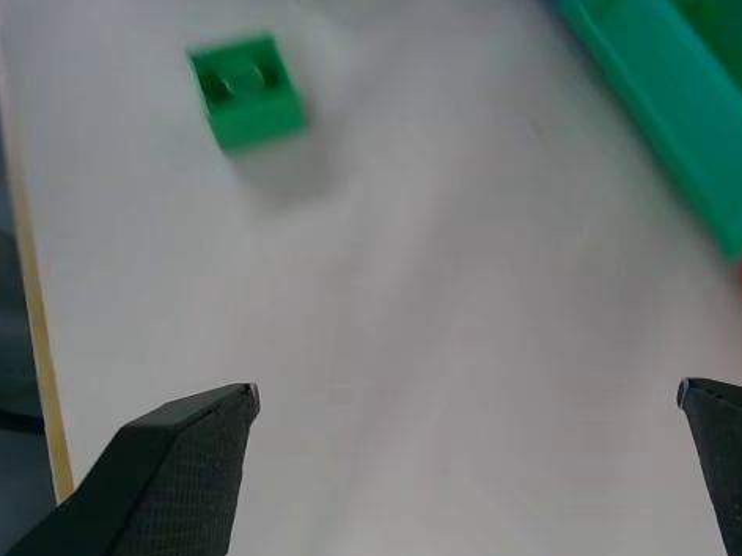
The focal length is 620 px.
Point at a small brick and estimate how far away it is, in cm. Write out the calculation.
Position in the image: (246, 95)
Opposite edges: (205, 105), (289, 78)
Apparent size = √((289 − 205)² + (105 − 78)²) = 88 px
Actual size ≈ 3.2 cm
Depth = focal length × actual size ÷ apparent size = 620 × 3.2 ÷ 88 = 22.5 cm
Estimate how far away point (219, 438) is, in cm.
8.7
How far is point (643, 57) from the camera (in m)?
0.218
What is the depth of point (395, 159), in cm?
24.3
